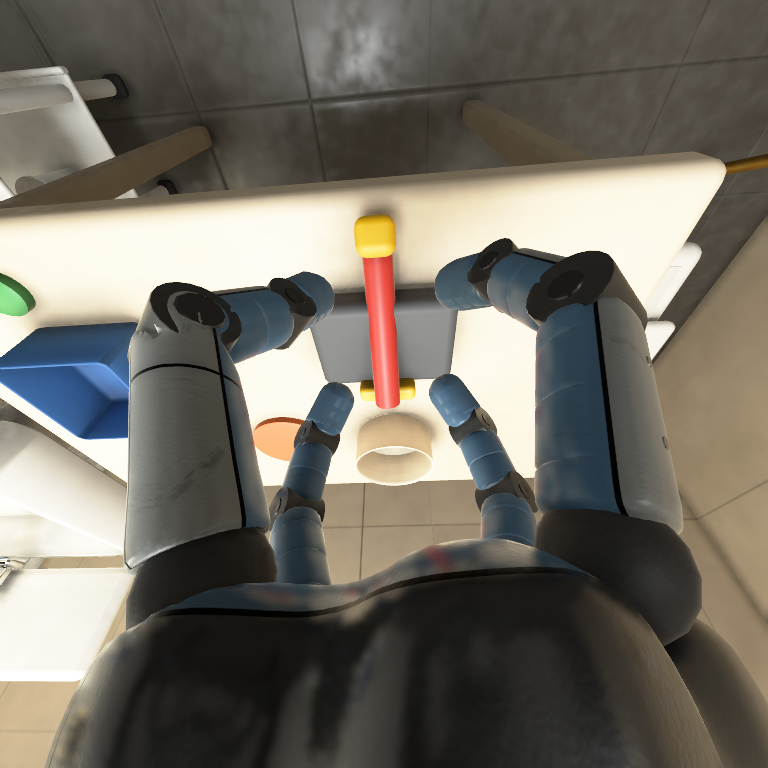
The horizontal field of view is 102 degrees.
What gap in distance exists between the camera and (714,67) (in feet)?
2.456

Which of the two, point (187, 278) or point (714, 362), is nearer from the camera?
point (187, 278)

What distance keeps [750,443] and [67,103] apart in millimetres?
2111

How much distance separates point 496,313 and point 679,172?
0.526 feet

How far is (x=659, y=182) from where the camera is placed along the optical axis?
234mm

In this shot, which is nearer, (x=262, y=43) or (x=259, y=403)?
(x=259, y=403)

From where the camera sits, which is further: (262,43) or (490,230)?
(262,43)

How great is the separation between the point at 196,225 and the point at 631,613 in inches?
12.78

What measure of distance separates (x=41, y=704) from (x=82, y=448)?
1.263 meters

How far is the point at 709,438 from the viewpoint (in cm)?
120.6

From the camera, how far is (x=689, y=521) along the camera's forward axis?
4.153 feet

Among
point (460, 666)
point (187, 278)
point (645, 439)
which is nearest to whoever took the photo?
point (460, 666)

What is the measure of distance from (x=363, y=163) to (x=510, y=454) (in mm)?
878

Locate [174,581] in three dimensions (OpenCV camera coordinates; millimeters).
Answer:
(-26, 25, 39)

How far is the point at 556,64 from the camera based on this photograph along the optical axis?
745 mm

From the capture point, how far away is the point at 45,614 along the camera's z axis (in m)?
0.753

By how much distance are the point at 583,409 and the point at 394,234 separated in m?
0.219

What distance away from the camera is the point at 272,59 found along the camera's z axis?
0.740m

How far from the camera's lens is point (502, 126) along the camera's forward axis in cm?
53.6

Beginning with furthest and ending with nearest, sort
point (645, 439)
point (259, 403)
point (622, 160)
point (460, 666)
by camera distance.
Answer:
1. point (259, 403)
2. point (622, 160)
3. point (645, 439)
4. point (460, 666)

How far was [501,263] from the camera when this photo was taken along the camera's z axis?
0.284 feet

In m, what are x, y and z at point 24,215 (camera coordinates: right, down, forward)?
(-0.302, -0.141, 0.261)

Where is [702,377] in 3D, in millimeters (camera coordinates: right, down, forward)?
(1252, -26, 1223)
